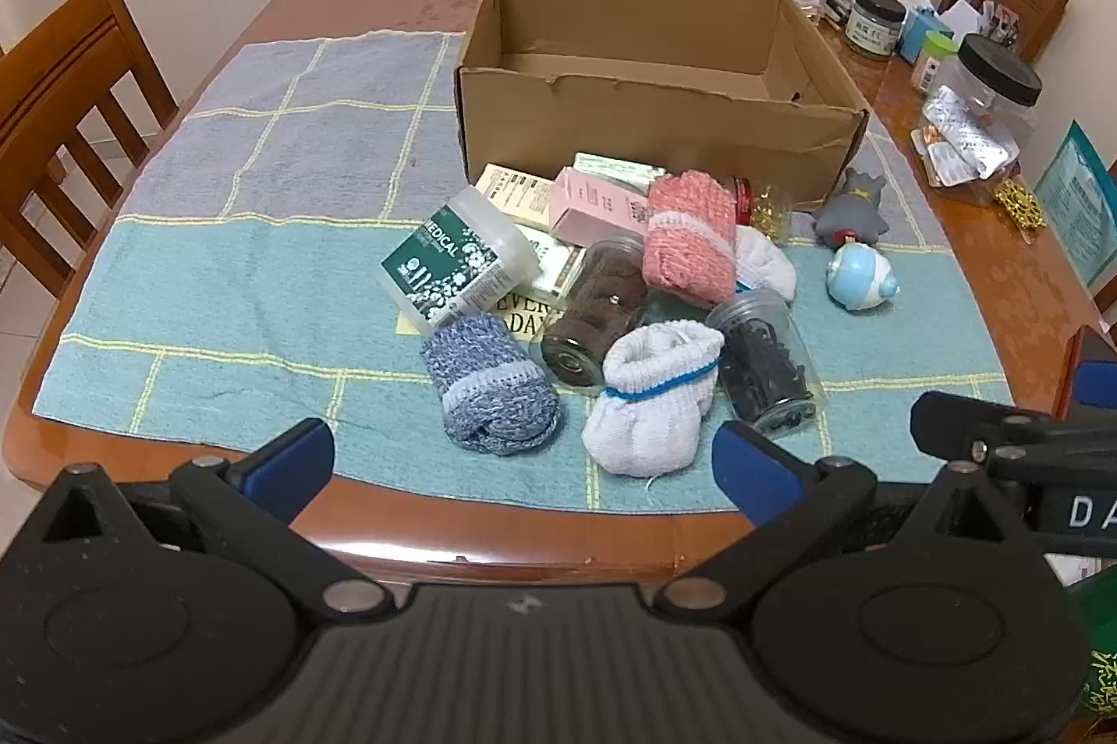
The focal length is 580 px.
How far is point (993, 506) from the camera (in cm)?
6.8
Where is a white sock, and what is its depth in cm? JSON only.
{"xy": [632, 433], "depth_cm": 27.9}
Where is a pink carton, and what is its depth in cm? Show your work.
Position in the image: (590, 208)
Endpoints: (586, 246), (608, 181)
Span in pixels = sqrt((608 - 586)^2 + (246 - 181)^2) = 69 px
Actual span ≈ 4.6 cm
Distance from the camera = focal length * actual span / span in pixels = 580 * 4.6 / 69 = 38.7 cm
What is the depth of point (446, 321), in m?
0.330
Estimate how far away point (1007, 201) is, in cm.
44.0
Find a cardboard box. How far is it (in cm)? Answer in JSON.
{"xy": [676, 70], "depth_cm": 55.4}
